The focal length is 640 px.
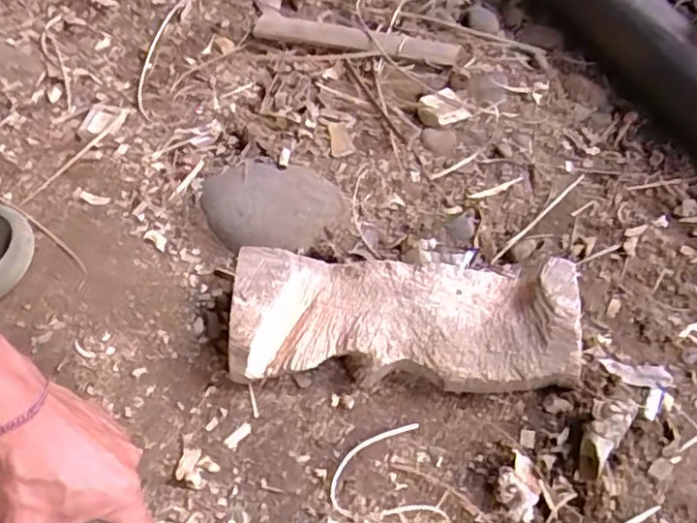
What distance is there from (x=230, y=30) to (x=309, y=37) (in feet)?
0.355

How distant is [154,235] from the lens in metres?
0.608

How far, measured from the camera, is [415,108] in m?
0.705

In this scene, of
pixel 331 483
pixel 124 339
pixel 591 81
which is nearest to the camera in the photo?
pixel 331 483

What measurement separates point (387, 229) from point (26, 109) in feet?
1.388

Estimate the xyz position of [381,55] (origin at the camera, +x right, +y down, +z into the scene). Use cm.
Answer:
(3.9, -23.7, 73.9)

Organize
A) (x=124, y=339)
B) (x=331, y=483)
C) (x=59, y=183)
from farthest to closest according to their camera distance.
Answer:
(x=59, y=183)
(x=124, y=339)
(x=331, y=483)

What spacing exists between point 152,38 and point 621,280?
609 millimetres

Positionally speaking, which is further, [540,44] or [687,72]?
[540,44]

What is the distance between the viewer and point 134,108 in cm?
71.3

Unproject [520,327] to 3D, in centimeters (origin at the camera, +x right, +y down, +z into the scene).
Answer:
(14.4, 5.6, 53.8)

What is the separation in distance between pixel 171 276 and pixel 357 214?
187 mm

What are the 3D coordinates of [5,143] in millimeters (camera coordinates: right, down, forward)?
(-362, -124, 676)

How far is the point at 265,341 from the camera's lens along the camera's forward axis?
1.712 ft

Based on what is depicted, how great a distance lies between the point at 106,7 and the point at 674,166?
701mm

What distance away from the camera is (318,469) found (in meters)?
0.498

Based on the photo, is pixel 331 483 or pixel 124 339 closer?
pixel 331 483

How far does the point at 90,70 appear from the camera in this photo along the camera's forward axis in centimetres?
74.3

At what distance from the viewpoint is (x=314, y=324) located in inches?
21.05

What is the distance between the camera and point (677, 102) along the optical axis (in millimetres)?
687

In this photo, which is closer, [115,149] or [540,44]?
[115,149]

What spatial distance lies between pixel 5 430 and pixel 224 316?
0.800 ft

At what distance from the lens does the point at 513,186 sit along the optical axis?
670mm
